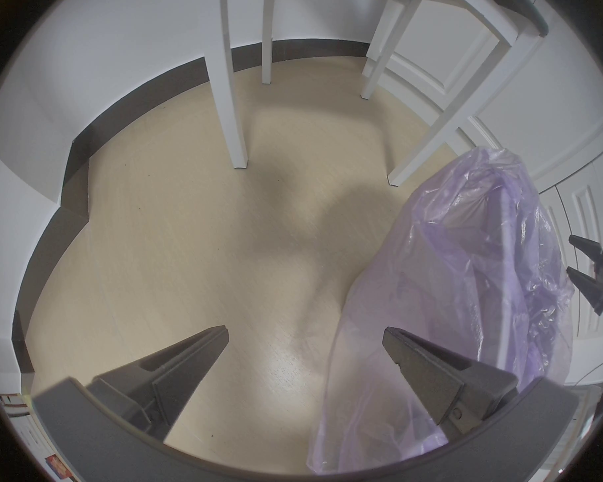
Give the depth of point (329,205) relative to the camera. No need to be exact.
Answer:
Roughly 31 cm from the viewpoint.
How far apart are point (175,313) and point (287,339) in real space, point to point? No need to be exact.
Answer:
It comes to 18 cm.
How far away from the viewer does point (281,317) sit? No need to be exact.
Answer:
Somewhere near 24 cm.
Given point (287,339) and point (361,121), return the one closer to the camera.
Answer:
point (287,339)
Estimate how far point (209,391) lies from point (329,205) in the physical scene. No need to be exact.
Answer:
Straight line: 38 cm.
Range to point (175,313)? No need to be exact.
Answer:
Around 22 cm.
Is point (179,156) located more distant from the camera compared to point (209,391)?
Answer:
yep
